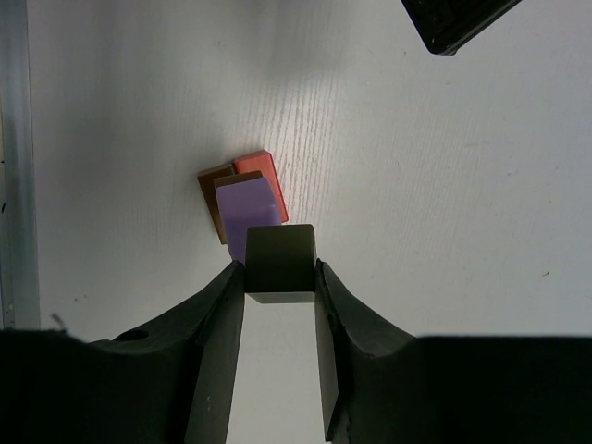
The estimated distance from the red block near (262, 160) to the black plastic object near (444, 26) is 6.9 inches.
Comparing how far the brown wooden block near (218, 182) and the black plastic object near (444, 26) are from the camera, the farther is the brown wooden block.
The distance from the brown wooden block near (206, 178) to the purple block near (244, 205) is 4.2 inches.
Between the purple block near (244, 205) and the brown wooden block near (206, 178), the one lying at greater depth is the brown wooden block.
